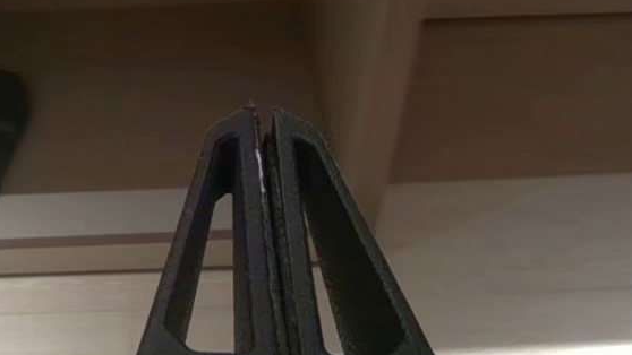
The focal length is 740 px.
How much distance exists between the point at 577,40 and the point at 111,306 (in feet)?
2.958

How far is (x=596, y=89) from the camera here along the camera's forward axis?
123.0 cm

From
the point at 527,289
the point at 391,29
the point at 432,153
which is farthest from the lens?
the point at 432,153

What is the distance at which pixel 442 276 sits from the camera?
3.136 ft

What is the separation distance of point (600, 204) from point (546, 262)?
14.2cm

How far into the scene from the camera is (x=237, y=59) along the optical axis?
1.108 m

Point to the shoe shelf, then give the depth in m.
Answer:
[104, 214], 0.876 m

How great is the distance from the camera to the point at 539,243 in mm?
1008

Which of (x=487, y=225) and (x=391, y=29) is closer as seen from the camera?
(x=391, y=29)

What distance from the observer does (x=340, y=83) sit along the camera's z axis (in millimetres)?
898

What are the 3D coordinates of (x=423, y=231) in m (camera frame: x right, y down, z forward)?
(0.137, 0.069, 1.006)

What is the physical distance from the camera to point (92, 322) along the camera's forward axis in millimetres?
851

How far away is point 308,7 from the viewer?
1.090m

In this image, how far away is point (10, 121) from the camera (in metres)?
0.940

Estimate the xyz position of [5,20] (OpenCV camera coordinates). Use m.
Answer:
(-0.504, -0.257, 1.130)

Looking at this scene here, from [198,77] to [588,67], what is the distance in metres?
0.639

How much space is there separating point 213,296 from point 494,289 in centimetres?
34.5
